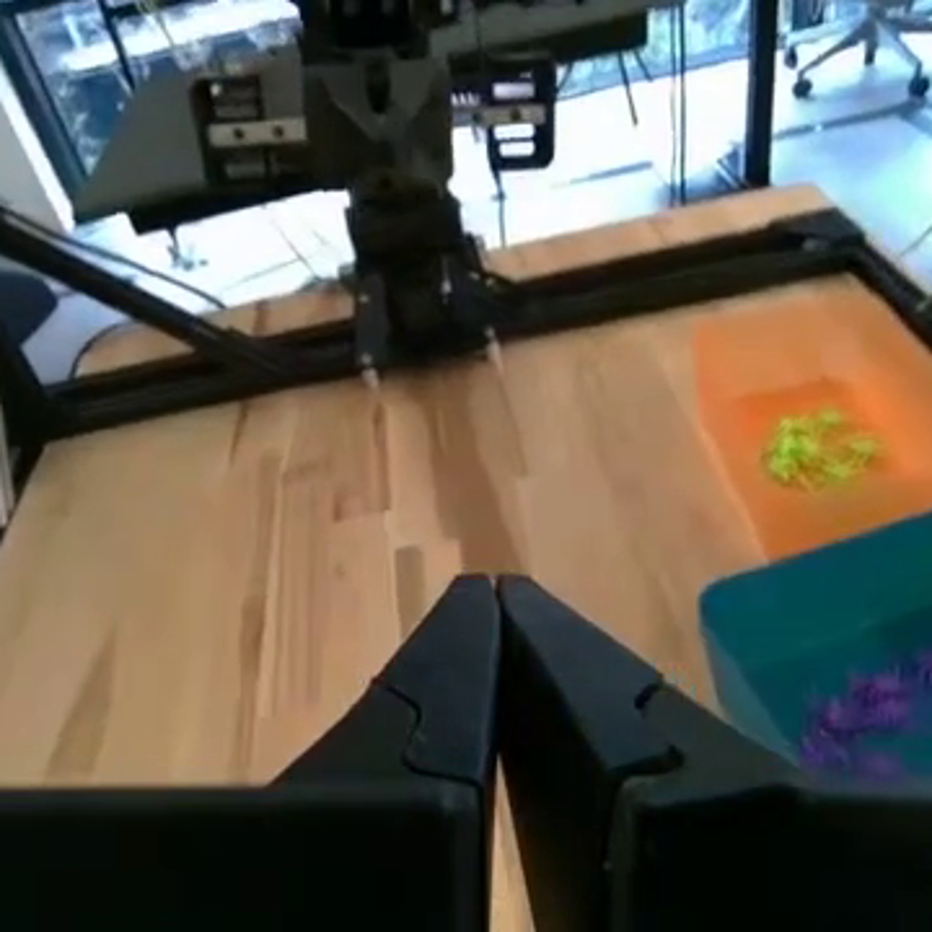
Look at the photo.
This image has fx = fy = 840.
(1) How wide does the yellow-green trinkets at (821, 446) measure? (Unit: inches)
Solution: Probably around 2.9 in.
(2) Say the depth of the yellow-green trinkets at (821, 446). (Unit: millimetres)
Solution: I'd estimate 555 mm.
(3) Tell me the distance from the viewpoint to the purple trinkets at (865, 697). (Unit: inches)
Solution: It's roughly 16.3 in from the lens.
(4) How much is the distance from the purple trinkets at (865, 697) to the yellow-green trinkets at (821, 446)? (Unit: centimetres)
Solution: Somewhere around 19.6 cm.
